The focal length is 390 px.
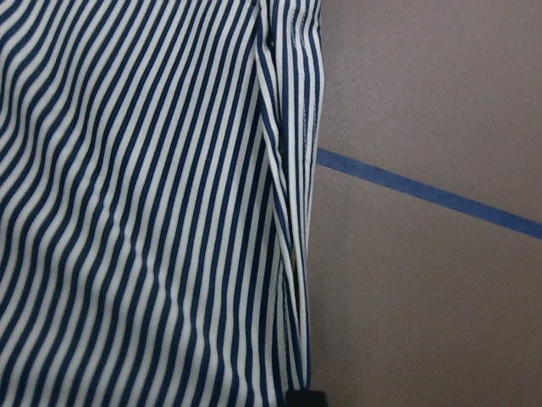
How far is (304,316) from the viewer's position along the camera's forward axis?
0.563ft

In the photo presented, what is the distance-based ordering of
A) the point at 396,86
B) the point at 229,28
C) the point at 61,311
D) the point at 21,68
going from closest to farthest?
the point at 61,311, the point at 21,68, the point at 229,28, the point at 396,86

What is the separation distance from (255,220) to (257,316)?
0.147 feet

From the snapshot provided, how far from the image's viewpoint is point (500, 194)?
0.237 meters

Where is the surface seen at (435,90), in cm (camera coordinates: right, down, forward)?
(10.4, -7.1, 24.9)

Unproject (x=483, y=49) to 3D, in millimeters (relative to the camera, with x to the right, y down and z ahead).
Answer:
(145, -105, 268)

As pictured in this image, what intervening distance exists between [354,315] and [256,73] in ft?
0.446

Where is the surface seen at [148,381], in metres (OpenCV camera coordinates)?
(-0.052, 0.076, 0.165)

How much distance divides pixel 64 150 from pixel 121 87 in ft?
0.138

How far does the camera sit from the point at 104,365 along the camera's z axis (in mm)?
164

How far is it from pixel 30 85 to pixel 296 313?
16.6cm

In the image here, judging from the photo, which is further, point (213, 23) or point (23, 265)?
point (213, 23)

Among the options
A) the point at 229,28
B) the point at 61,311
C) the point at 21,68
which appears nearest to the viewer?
the point at 61,311

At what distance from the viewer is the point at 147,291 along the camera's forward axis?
0.171 m

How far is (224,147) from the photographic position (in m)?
0.198

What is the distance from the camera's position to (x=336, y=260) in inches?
7.98

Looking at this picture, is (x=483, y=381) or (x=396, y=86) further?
(x=396, y=86)

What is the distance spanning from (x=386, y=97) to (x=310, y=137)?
69 mm

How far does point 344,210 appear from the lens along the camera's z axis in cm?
21.2

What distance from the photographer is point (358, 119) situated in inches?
9.05

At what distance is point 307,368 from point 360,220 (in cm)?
8.1

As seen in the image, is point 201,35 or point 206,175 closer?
point 206,175

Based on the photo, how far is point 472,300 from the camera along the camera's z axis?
0.699ft
